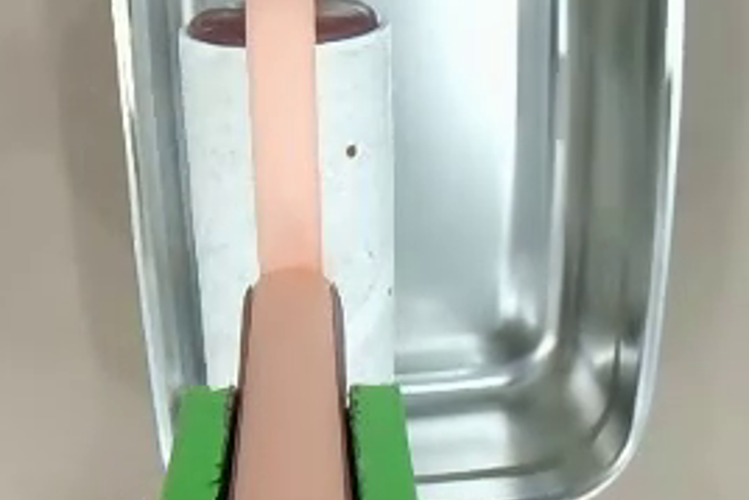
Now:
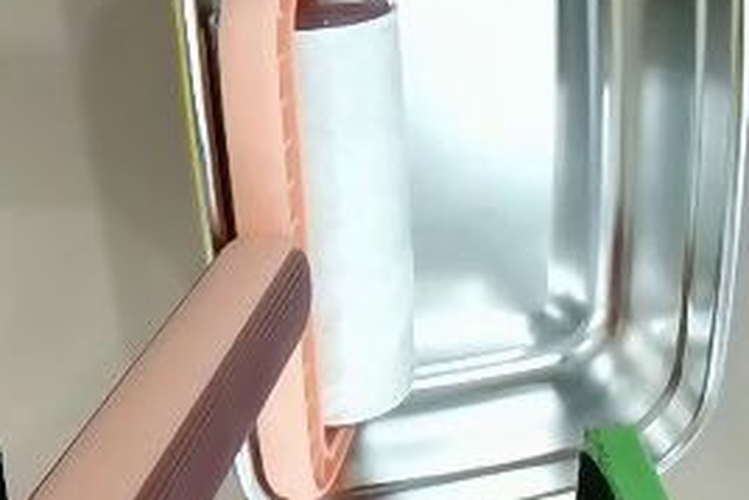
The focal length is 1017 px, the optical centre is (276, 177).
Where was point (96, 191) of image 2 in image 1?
[67, 181]
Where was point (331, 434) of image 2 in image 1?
hidden
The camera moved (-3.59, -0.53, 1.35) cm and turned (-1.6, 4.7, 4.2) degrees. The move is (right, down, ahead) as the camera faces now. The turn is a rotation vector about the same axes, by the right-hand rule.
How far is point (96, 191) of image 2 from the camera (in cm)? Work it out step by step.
Same point in image 1: (67, 181)
Lens distortion: small
With the camera's turn undone = (67, 181) rotated by (1.6, -4.7, -4.2) degrees = (-22, 171)
Parallax in x = -22 - 96 = -118 px
Pixels from centre = -22 - 276 = -298 px
Depth = (focal length * move right - pixels from centre * move ahead) / parallax = (1017 * (-3.59) - (-298) * 1.35) / (-118) = (-3651.03 - (-402.3)) / (-118) = -3248.73 / (-118) = 27.5 cm
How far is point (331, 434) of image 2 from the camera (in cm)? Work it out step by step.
Same point in image 1: hidden, so can't triangulate
Depth ≈ 25.0 cm
